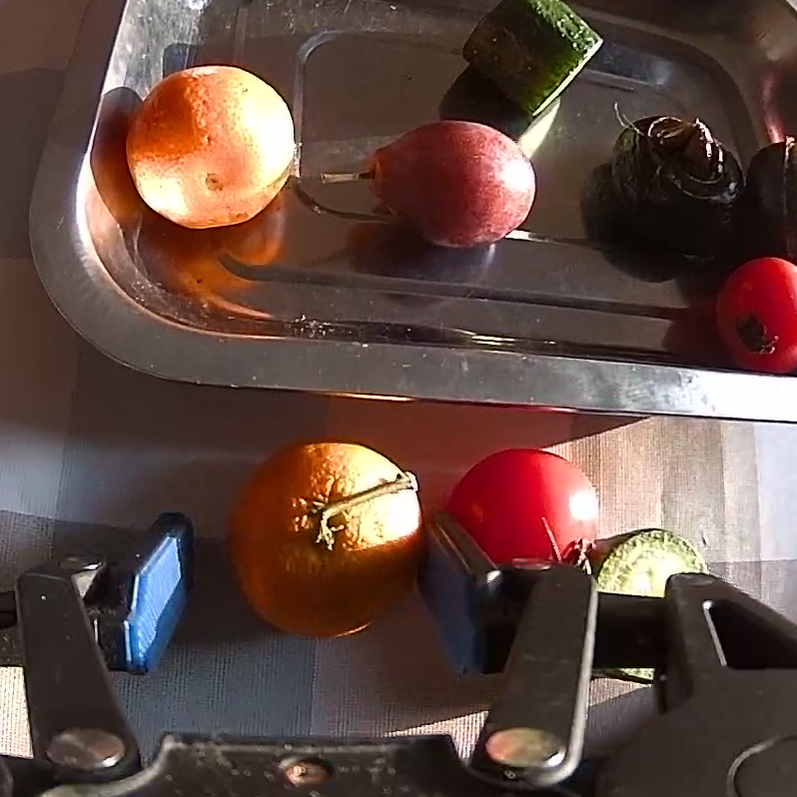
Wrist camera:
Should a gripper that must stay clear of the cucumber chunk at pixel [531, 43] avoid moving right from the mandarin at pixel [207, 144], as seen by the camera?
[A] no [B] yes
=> [B]
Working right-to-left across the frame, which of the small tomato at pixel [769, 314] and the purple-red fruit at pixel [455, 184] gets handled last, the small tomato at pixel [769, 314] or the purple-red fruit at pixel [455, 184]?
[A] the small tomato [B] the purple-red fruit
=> [B]
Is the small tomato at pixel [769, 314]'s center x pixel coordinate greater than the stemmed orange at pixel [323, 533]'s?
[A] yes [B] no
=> [A]
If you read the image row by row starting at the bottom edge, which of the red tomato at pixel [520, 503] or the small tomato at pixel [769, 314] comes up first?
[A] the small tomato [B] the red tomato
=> [B]
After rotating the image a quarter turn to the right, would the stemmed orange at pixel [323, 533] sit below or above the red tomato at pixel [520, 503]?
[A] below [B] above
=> [B]
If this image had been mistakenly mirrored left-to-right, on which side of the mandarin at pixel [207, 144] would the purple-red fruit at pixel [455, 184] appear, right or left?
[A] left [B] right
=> [A]
